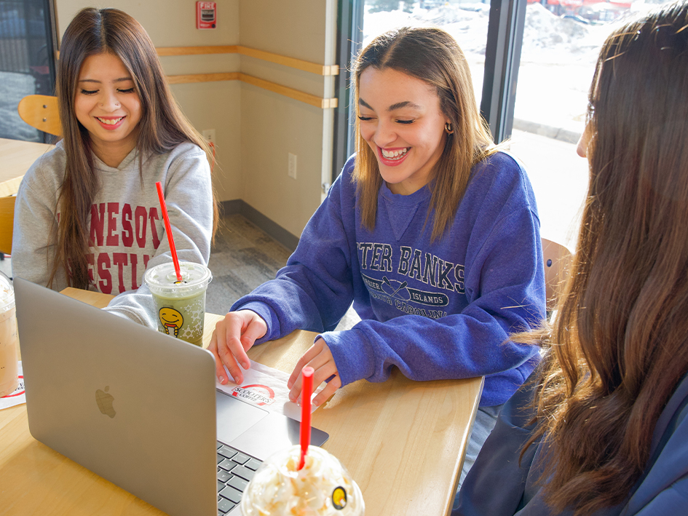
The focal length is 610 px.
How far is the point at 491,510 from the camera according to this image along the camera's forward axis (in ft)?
2.97

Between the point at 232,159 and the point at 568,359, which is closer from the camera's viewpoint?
the point at 568,359

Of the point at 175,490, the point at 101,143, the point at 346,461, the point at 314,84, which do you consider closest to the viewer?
the point at 175,490

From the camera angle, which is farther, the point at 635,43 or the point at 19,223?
the point at 19,223

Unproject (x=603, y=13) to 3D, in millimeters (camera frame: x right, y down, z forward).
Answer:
(755, -712, 1778)

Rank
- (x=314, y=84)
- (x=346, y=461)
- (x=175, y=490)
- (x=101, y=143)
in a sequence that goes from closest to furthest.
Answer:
(x=175, y=490), (x=346, y=461), (x=101, y=143), (x=314, y=84)

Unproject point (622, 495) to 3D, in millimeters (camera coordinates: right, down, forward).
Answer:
(314, 268, 698)

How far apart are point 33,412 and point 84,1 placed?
110 inches

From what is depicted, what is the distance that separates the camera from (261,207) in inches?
137

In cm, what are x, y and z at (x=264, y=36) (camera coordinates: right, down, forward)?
(-42, -116, 315)

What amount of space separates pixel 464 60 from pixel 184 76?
2.42m

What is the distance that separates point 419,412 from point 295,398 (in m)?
0.18

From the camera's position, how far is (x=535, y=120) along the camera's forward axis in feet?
6.80

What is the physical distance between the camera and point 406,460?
30.5 inches

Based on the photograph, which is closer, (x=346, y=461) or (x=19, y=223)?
(x=346, y=461)

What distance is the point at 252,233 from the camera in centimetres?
347

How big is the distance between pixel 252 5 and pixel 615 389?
9.83ft

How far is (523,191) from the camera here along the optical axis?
3.62ft

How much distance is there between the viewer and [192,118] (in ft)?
11.0

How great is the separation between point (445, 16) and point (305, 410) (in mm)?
2112

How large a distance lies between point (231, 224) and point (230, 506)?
296 cm

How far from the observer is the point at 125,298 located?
1.07m

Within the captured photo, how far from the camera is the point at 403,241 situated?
1.24 m
